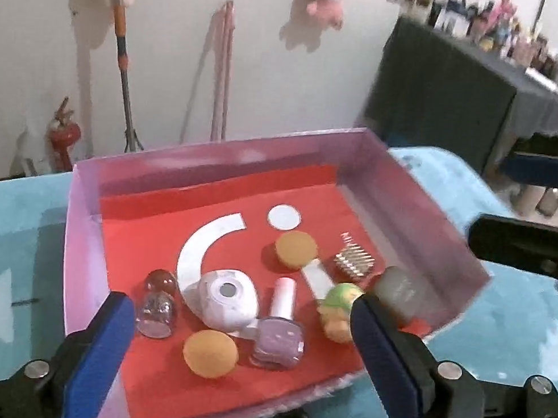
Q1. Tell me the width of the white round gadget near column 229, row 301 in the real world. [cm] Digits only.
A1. 4.3

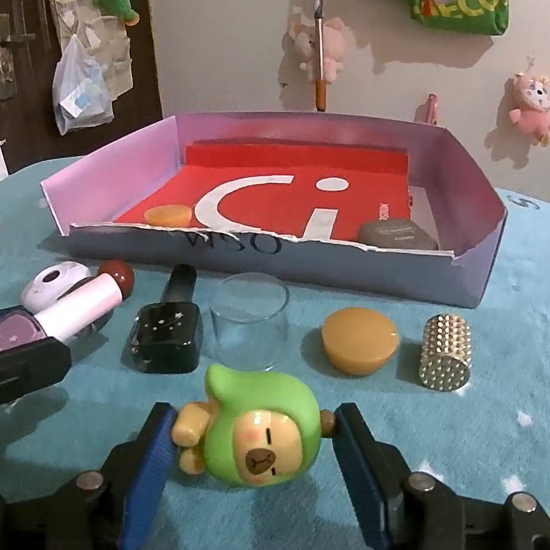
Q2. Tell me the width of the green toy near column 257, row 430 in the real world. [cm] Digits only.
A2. 4.4

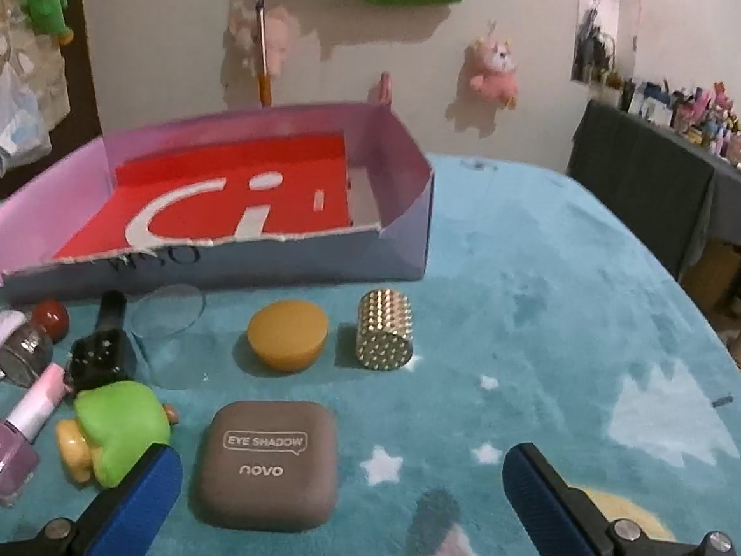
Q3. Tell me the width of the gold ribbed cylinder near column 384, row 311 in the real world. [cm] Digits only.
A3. 2.3

